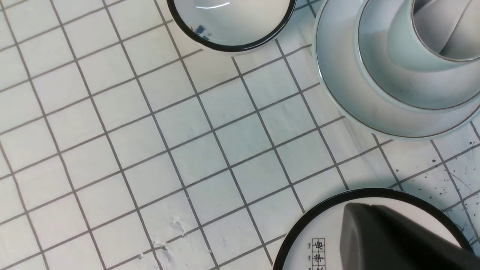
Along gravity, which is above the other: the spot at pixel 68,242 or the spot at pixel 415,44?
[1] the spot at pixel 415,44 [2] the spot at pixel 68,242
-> [1] the spot at pixel 415,44
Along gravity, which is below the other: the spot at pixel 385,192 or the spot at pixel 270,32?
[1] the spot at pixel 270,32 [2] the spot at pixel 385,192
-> [2] the spot at pixel 385,192
